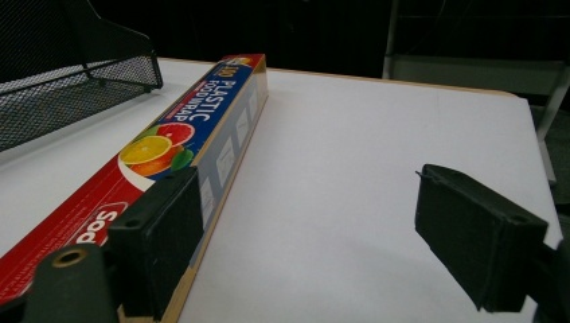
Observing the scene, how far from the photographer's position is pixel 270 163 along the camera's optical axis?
0.255 meters

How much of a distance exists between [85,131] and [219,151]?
225 millimetres

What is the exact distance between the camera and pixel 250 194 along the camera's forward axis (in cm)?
22.2

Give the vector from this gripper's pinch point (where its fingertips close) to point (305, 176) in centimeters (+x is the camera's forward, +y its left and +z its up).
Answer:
(12.5, -0.8, -0.6)

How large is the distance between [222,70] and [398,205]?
211mm

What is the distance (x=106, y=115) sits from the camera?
363mm

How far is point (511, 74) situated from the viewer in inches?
55.68

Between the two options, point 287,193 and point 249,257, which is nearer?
point 249,257

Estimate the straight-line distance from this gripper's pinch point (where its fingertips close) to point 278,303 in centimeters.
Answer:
7.7

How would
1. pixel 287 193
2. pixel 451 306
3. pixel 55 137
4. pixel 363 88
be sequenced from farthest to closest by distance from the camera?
pixel 363 88 → pixel 55 137 → pixel 287 193 → pixel 451 306

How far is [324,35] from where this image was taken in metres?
1.559

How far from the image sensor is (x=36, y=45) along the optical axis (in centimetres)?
42.5

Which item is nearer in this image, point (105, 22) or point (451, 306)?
point (451, 306)

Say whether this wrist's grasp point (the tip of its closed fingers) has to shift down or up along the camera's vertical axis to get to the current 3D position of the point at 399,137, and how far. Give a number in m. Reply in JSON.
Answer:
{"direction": "up", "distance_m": 0.029}

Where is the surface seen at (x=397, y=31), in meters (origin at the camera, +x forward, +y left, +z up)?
(1.520, -0.590, 0.677)

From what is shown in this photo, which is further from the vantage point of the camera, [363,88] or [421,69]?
[421,69]

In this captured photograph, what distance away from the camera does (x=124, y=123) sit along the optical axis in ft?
1.120

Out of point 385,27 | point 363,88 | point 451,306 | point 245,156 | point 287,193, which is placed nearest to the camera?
point 451,306

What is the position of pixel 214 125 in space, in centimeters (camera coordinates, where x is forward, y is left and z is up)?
(19.3, 4.6, 2.3)

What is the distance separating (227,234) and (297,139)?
131 mm

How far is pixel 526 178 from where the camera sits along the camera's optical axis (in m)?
0.227

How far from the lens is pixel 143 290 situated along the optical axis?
0.205 feet

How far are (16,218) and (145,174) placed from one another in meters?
0.145

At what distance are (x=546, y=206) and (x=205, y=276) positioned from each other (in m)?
0.232

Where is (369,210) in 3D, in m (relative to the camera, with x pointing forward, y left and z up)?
(0.203, -0.059, -0.034)

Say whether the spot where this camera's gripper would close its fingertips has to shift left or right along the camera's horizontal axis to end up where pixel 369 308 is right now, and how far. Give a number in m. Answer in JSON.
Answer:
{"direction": "right", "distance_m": 0.034}

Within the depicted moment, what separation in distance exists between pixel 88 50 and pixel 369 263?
500mm
